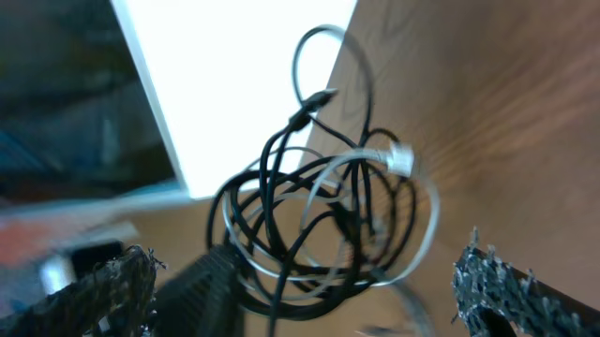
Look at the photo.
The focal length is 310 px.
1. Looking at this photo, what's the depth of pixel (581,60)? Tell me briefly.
In camera coordinates, pixel (581,60) has a depth of 227 mm.
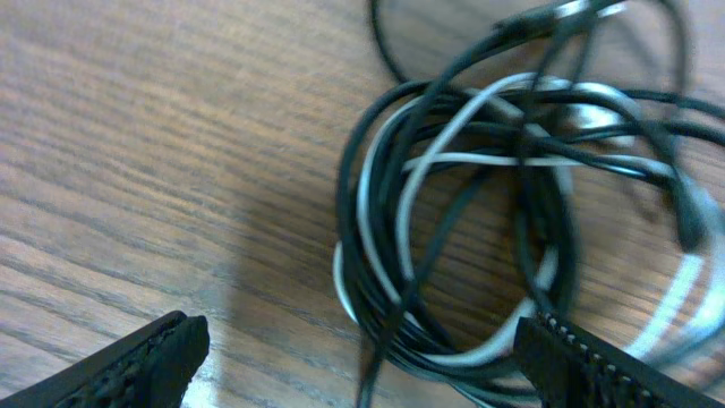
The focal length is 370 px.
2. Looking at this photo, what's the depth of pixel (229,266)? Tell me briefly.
In camera coordinates, pixel (229,266) has a depth of 133 mm.
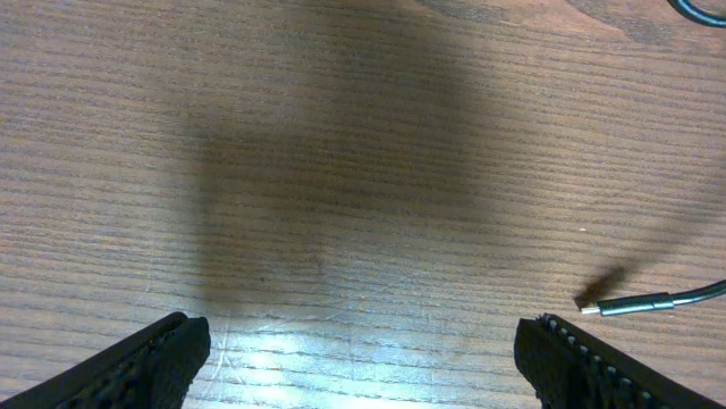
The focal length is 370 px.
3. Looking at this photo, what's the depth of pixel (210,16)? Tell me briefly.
In camera coordinates, pixel (210,16) has a depth of 140 mm.
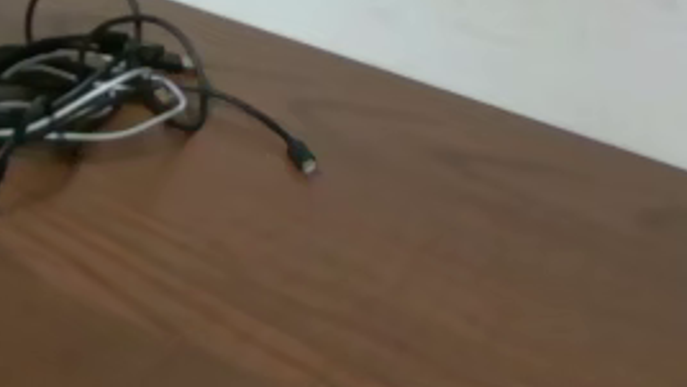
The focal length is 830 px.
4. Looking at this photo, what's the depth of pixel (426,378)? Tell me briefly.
In camera coordinates, pixel (426,378) has a depth of 364 mm.
